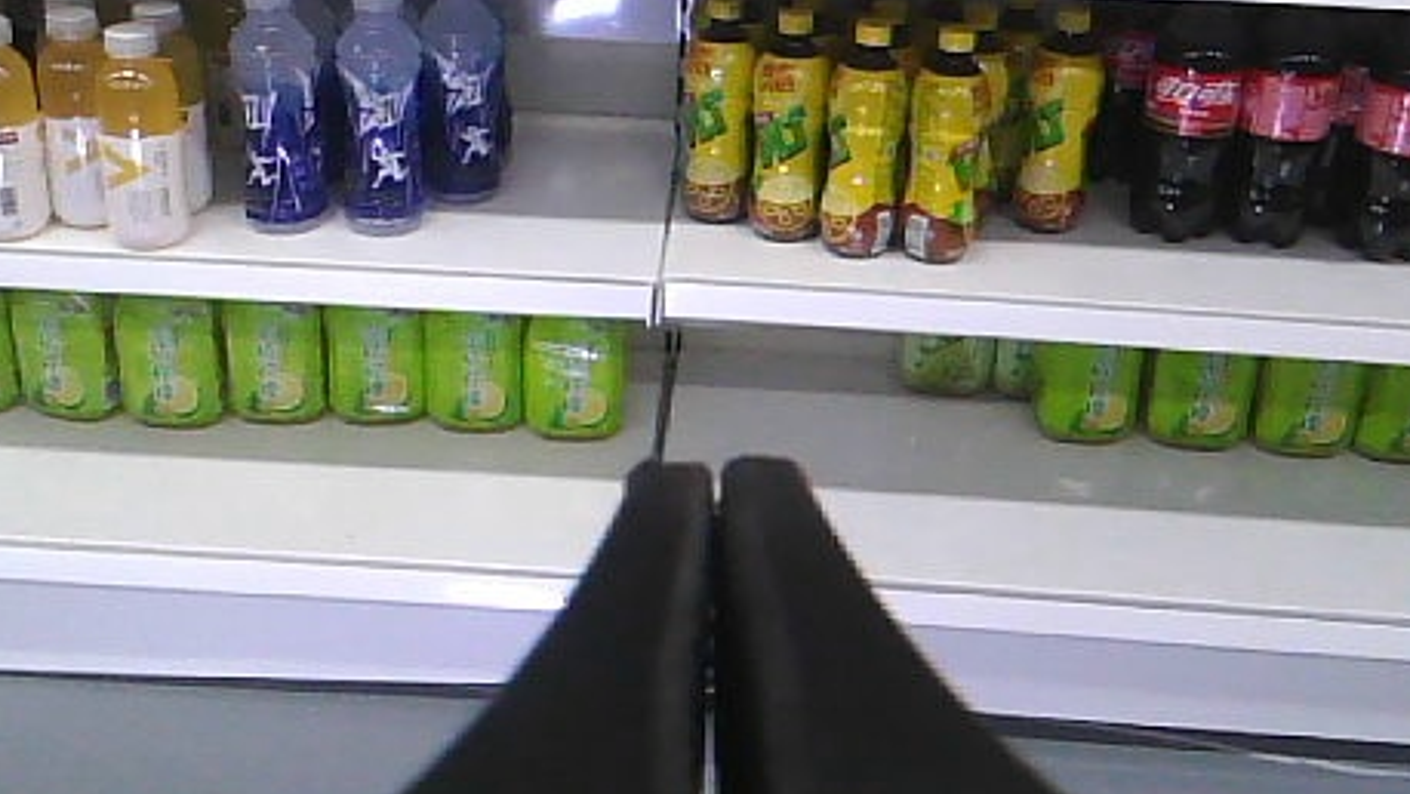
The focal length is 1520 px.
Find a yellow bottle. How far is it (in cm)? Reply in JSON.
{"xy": [69, 53], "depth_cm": 126.8}
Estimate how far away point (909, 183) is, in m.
1.147
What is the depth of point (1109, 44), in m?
1.206
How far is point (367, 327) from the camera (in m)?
1.448
